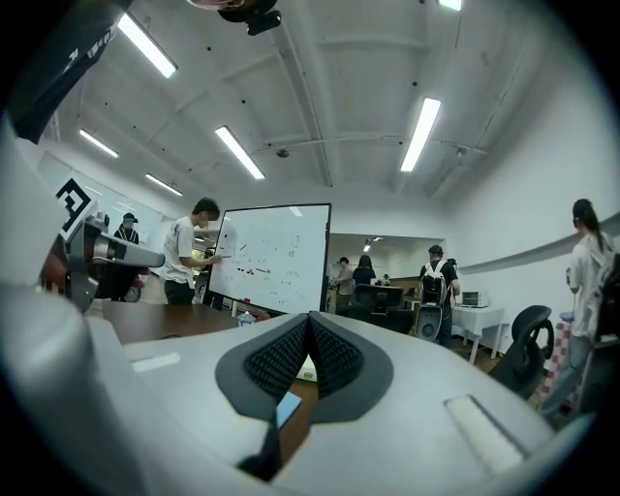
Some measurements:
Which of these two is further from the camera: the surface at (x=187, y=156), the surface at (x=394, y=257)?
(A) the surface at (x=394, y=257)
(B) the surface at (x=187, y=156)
A

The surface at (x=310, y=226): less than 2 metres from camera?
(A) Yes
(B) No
A

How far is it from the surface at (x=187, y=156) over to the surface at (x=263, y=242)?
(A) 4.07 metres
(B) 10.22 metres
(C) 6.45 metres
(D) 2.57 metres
A

